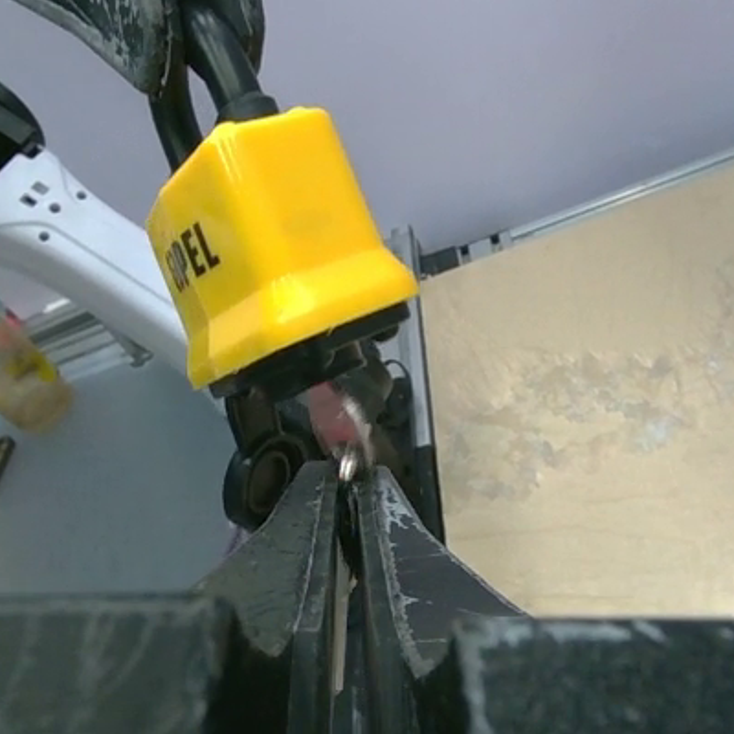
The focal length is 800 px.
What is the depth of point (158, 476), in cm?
69.0
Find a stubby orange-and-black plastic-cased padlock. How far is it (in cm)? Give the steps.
Position in the image: (285, 278)
Edge pixels: (242, 122), (312, 364)
Span in the image = √((312 − 242)² + (364 − 122)²) = 252 px
Real span ≈ 3.7 cm
Distance = focal length × real span ÷ span in the image = 800 × 3.7 ÷ 252 = 11.7 cm
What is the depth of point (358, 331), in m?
0.117
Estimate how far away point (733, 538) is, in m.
0.444
